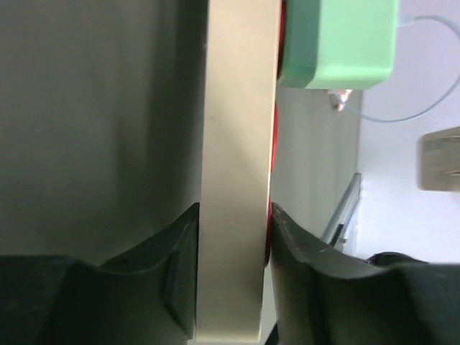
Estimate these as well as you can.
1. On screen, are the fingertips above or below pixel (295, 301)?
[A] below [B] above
B
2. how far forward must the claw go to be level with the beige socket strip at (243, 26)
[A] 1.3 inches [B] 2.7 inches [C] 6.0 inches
A
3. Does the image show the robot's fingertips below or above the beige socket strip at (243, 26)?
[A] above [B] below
B
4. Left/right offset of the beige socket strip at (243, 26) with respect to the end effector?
0.1 inches to the right.
